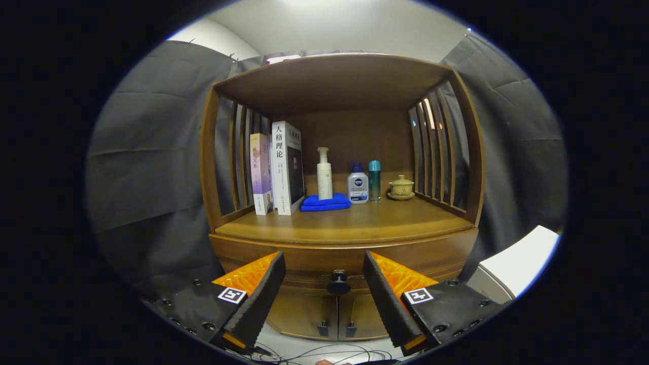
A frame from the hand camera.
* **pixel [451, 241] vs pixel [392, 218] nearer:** pixel [451, 241]
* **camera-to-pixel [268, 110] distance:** 0.469 meters
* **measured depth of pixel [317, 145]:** 0.568 meters
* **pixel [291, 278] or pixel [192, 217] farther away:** pixel [192, 217]
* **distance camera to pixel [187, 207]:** 0.596 meters
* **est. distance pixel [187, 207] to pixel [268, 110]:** 0.655 meters
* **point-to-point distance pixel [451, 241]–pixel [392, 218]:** 0.141 meters
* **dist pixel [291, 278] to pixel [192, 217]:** 0.711 meters
